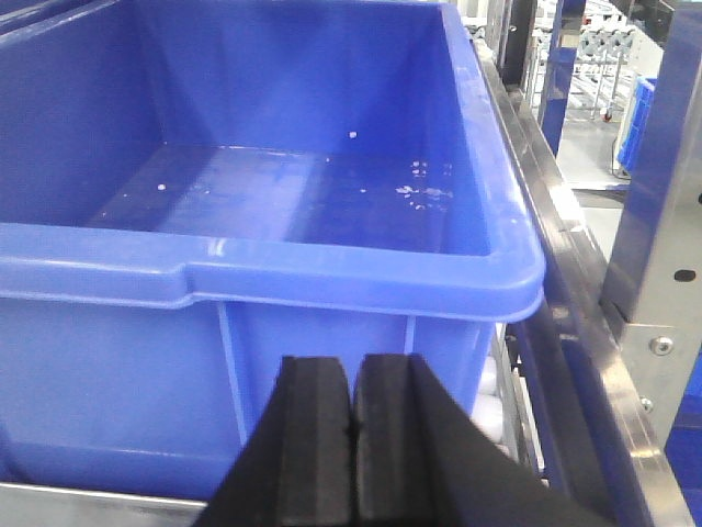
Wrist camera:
Which of the two, point column 466, row 280 or point column 675, row 48, is further from the camera? Answer: Point column 675, row 48.
Find which of point column 109, row 278 and point column 268, row 129 lies farther from the camera. Answer: Point column 268, row 129.
How far back is point column 416, row 103 relative to point column 213, row 310, as seen by the camera (cm)? Answer: Approx. 41.9cm.
